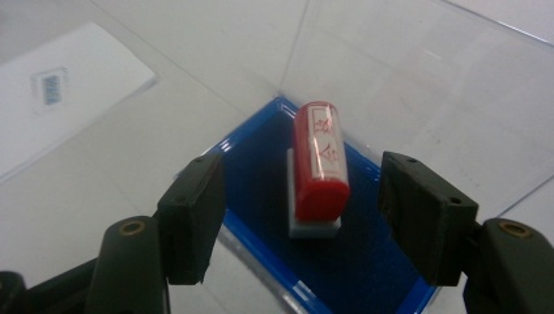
Input: how far is the surface at (88, 123) from the red stamp at (319, 161) in real life
Use millimeters.
Output: 171 mm
Input: Is the surface at (320, 295) more than 54 mm from where the picture was taken? (Y/N)
Output: Y
Input: I'm trying to figure out if the red stamp at (319, 161) or the surface at (213, 89) is closer to the camera. Which?
Output: the red stamp at (319, 161)
